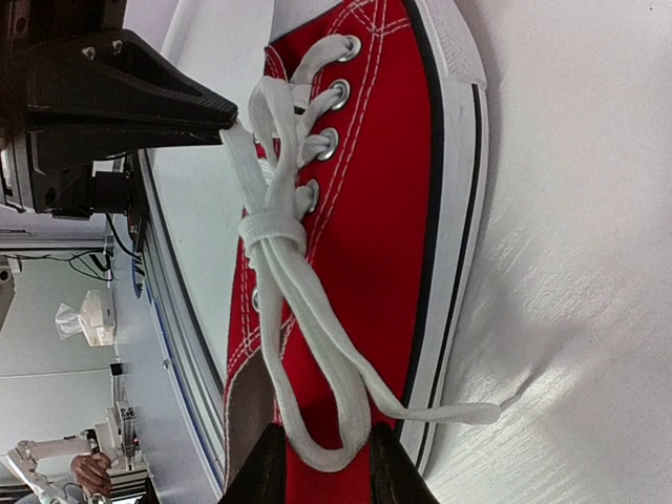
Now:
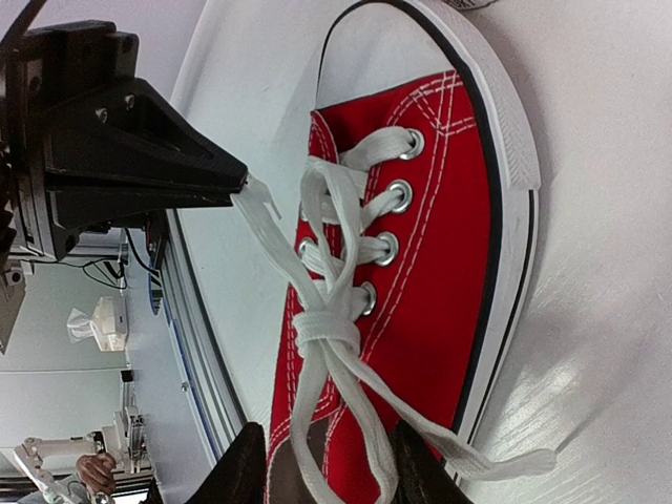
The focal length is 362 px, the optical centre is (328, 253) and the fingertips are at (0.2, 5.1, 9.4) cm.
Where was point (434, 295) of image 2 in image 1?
[376, 181]
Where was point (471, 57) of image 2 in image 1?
out of view
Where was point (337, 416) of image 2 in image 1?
[287, 328]
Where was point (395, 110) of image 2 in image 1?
[334, 23]
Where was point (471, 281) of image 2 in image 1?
[416, 167]
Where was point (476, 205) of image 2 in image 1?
[414, 93]
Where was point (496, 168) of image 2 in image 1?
[431, 58]
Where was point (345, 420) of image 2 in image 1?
[295, 334]
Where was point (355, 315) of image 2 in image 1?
[300, 213]
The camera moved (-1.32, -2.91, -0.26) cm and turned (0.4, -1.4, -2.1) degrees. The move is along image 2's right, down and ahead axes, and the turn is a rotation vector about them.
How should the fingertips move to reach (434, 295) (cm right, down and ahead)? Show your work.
In image 1: (376, 181)
Lens distortion: small
With the camera's turn undone = (376, 181) rotated by (-0.4, 1.4, 2.1) degrees = (388, 185)
Shift in y = 185 - 295 = -110 px
Pixels from centre = 185 - 253 = -68 px
Depth = (focal length × move down - pixels from centre × move ahead) / shift = (362 × (-2.91) - (-68) × (-0.26)) / (-110) = (-1053.42 - 17.68) / (-110) = -1071.1 / (-110) = 9.7 cm
Right of the camera = (x - centre x) × depth / focal length = (434 - 328) × 9.7 / 362 = 2.8 cm
Down from the camera = (y - centre y) × depth / focal length = (295 - 253) × 9.7 / 362 = 1.1 cm
From the fingertips = (right, down, depth) - fingertips = (2.8, 1.1, 9.7) - (0.2, 5.1, 9.4) = (2.6, -4.0, 0.3) cm
If I closed now, would that point be between the fingertips? no
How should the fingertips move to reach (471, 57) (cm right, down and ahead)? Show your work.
In image 1: out of view, so can't triangulate
Estimated depth ≈ 9.2 cm
Right of the camera ≈ 4.3 cm
Down from the camera ≈ -5.8 cm
From the fingertips = (right, down, depth) - fingertips = (4.3, -5.8, 9.2) - (0.2, 5.1, 9.4) = (4.1, -10.9, -0.2) cm
If I closed now, would that point be between the fingertips? no
